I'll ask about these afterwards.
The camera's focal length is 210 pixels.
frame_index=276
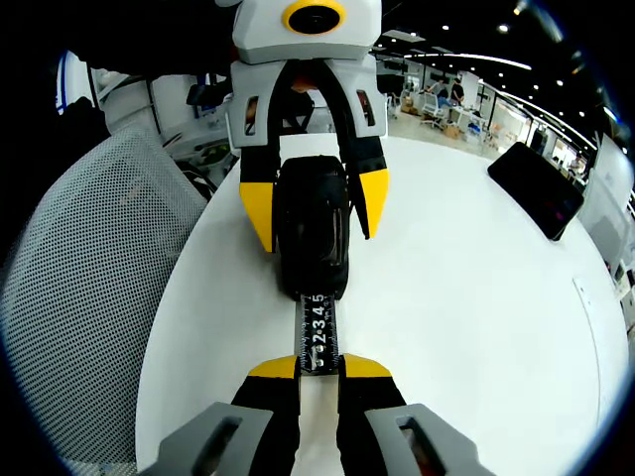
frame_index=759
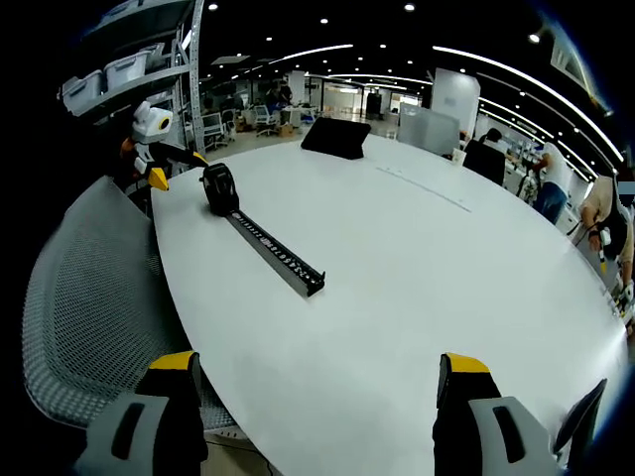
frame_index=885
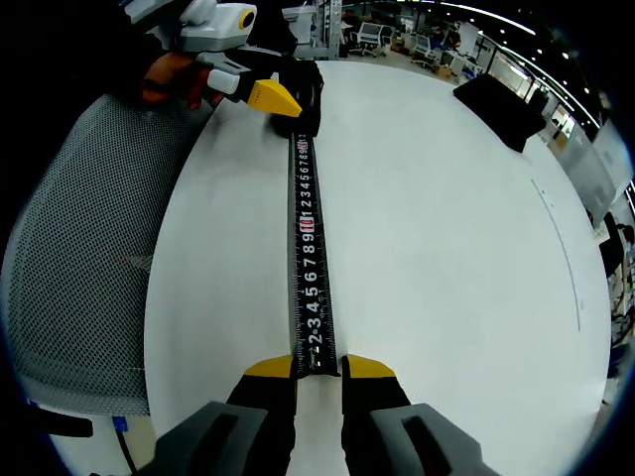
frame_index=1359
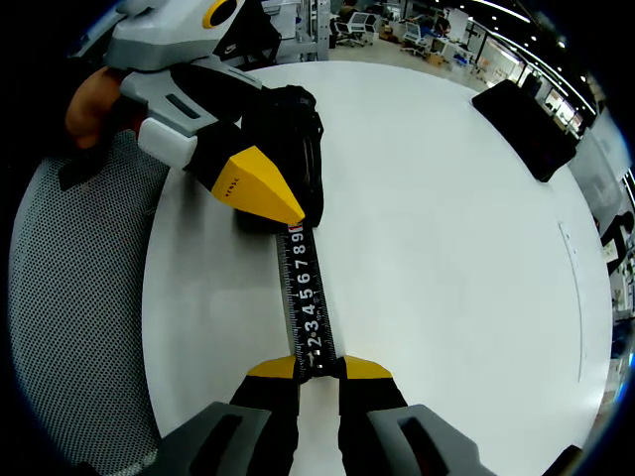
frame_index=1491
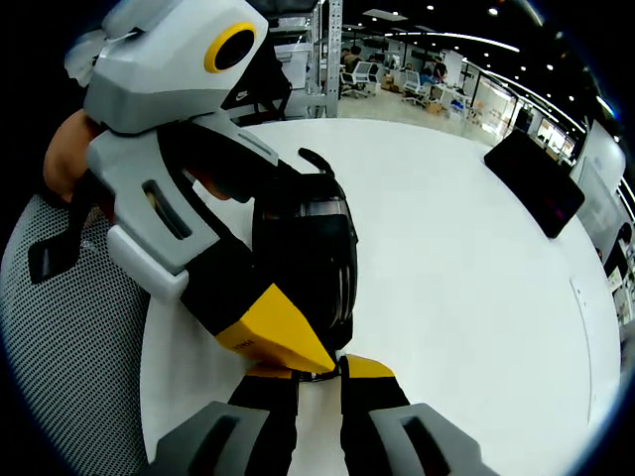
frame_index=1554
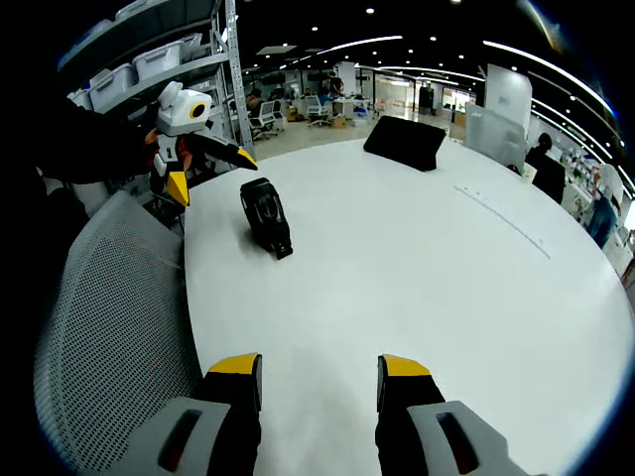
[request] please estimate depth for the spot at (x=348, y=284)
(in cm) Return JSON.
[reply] {"value_cm": 23.6}
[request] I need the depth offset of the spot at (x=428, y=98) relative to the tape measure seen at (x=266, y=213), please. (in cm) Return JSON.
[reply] {"value_cm": 344.3}
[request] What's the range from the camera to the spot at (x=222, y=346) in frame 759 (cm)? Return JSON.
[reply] {"value_cm": 17.2}
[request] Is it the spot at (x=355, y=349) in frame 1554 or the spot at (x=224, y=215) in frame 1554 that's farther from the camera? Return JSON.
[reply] {"value": "spot at (x=224, y=215) in frame 1554"}
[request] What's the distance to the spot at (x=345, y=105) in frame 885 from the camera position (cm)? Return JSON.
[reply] {"value_cm": 24.8}
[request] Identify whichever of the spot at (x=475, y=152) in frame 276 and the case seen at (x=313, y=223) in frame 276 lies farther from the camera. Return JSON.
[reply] {"value": "spot at (x=475, y=152) in frame 276"}
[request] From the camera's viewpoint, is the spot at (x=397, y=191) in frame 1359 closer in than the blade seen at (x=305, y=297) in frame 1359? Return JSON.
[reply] {"value": false}
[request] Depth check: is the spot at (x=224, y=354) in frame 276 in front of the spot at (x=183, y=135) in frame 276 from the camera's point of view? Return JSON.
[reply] {"value": true}
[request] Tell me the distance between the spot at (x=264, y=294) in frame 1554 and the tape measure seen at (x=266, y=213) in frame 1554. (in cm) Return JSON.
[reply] {"value_cm": 10.2}
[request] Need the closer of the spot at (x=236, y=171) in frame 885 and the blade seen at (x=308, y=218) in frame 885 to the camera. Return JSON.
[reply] {"value": "blade seen at (x=308, y=218) in frame 885"}
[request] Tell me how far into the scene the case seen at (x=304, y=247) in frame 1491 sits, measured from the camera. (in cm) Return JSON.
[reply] {"value_cm": 8.0}
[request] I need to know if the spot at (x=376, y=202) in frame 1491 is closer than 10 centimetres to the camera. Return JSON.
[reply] {"value": false}
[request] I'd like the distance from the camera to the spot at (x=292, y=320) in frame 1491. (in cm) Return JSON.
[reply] {"value_cm": 7.5}
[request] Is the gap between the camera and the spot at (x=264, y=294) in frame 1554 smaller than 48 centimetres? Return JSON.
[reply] {"value": true}
